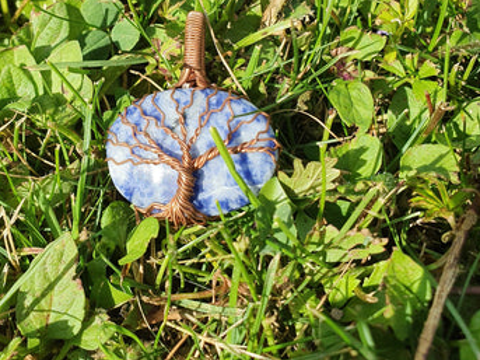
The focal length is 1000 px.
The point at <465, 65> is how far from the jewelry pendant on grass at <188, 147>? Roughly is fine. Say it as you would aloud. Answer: seven centimetres
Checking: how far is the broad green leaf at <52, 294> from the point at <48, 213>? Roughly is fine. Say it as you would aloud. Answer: two centimetres
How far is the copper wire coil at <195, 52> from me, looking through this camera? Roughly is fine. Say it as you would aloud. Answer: twenty-two centimetres
